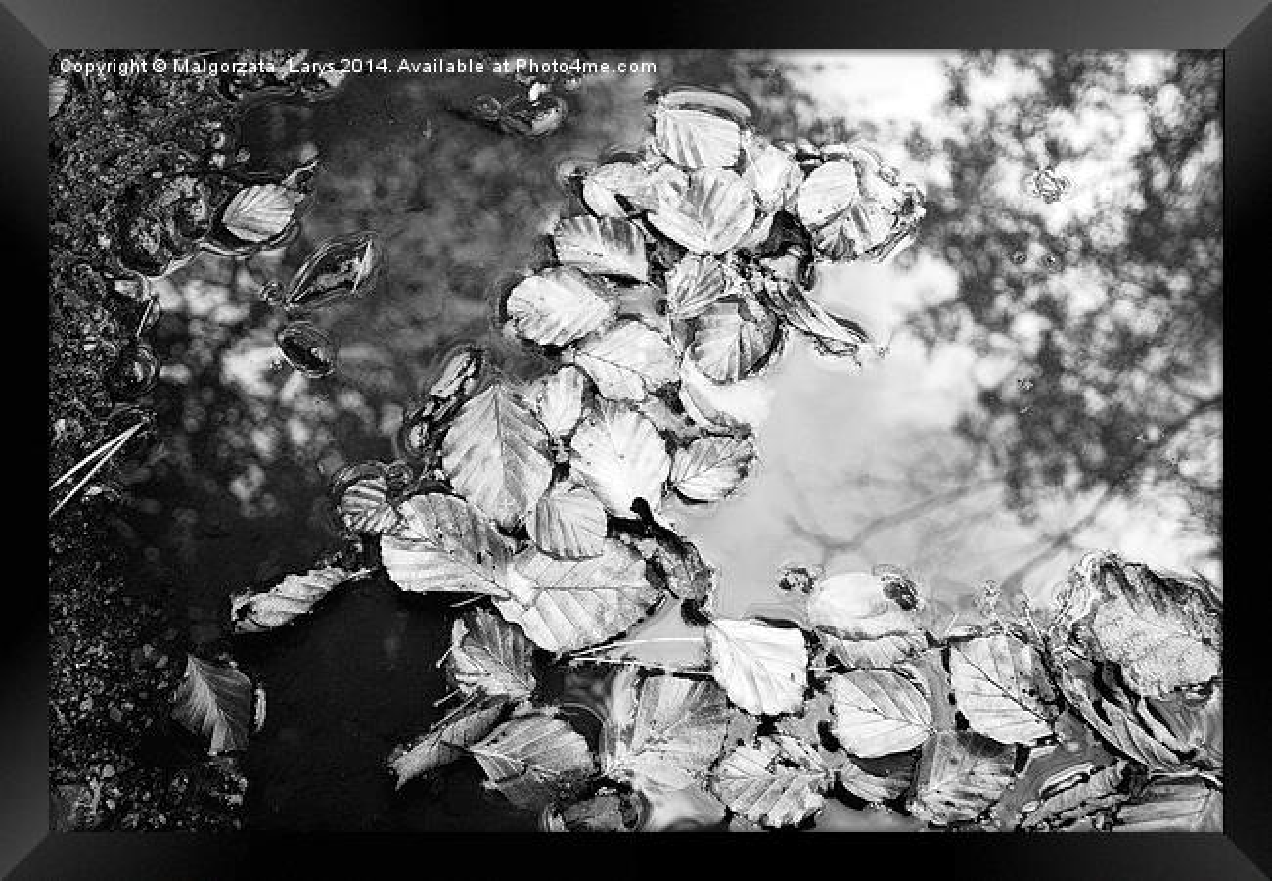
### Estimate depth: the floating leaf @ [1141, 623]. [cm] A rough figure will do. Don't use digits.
Forty-two centimetres.

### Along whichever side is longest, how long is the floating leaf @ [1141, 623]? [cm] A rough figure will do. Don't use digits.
Seven centimetres.

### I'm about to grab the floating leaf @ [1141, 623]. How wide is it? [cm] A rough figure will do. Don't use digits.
Four centimetres.

